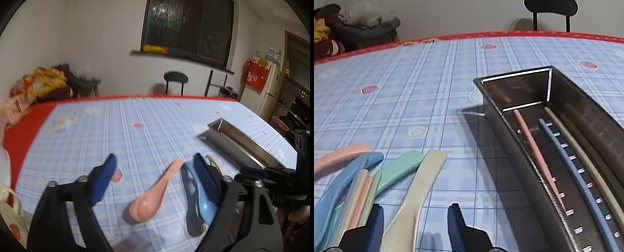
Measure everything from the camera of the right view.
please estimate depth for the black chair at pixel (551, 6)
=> Its depth is about 36.3 in.
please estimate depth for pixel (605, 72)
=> Its depth is about 13.0 in.
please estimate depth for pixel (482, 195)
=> Its depth is about 6.9 in.
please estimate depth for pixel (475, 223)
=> Its depth is about 6.2 in.
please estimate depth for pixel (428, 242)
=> Its depth is about 5.7 in.
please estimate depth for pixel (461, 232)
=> Its depth is about 3.7 in.
